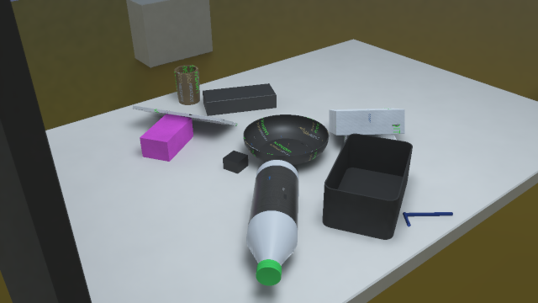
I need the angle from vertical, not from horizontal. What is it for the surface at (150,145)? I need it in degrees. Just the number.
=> 0
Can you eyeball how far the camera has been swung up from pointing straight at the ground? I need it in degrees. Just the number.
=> 59
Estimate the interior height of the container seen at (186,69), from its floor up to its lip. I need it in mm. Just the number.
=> 66
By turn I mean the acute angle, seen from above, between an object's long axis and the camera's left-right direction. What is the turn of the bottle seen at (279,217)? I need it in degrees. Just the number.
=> 86
